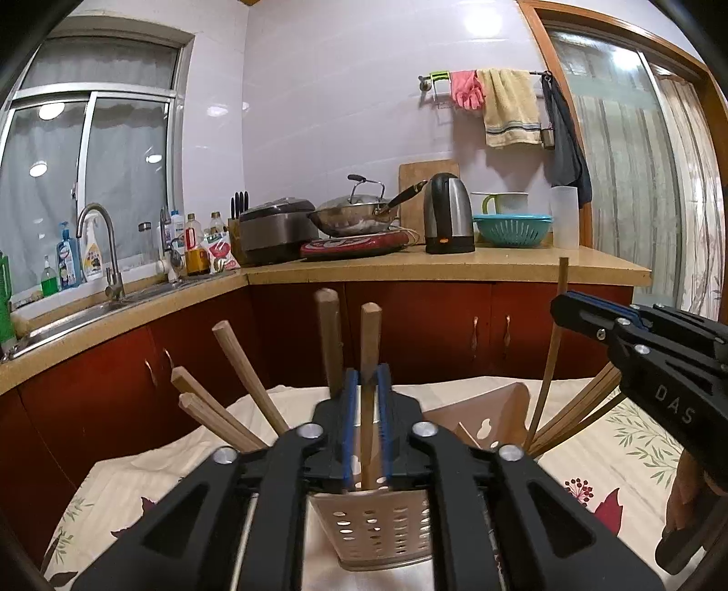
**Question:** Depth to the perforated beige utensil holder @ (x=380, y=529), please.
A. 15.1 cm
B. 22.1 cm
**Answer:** A

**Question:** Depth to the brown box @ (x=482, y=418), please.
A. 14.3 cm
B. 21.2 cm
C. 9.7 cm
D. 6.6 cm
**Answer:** B

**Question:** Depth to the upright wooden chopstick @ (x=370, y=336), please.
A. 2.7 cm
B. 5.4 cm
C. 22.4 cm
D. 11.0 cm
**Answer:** D

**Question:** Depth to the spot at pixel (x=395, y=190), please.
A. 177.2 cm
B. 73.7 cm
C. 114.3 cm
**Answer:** C

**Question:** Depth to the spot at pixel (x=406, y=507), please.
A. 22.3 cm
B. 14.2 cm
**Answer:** B

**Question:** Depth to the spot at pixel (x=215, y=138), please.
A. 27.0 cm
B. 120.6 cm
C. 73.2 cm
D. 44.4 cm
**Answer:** B

